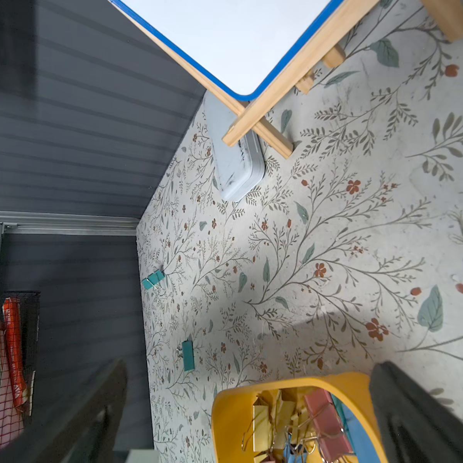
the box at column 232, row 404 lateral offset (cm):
2.5 left
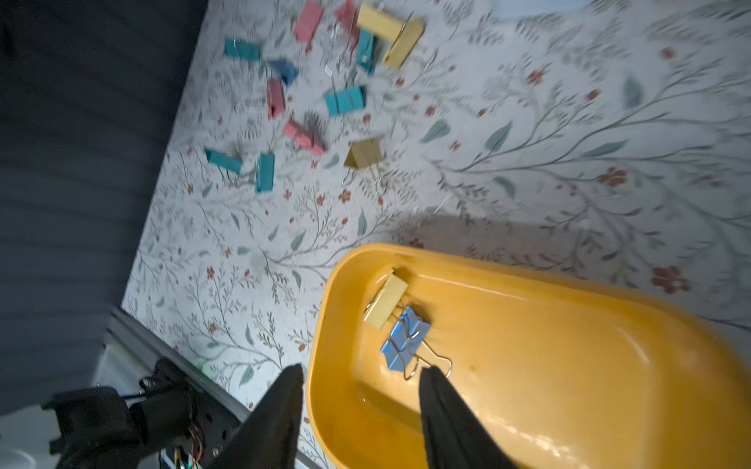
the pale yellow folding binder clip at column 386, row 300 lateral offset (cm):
1.9 right
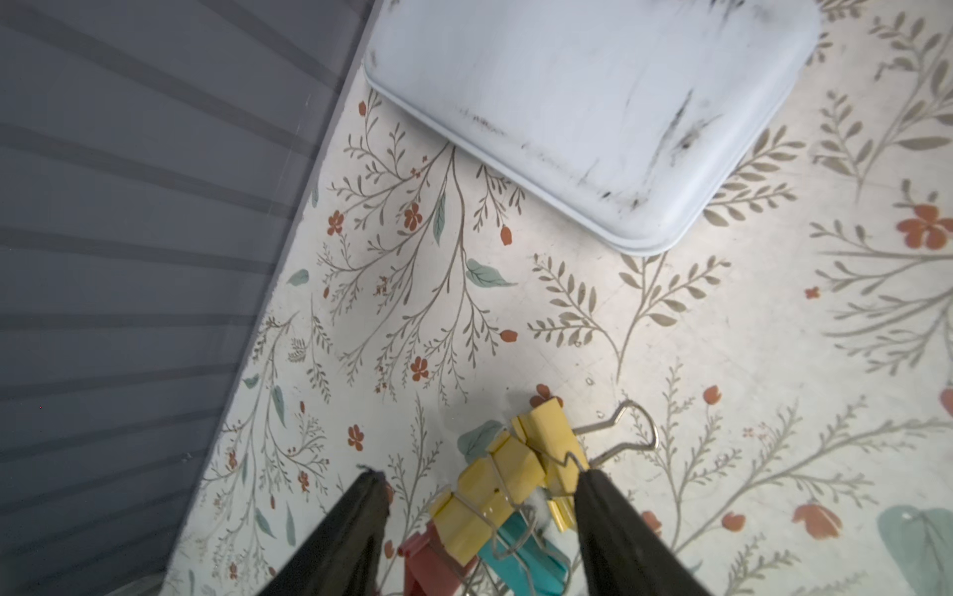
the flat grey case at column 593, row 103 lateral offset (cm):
4.5 right
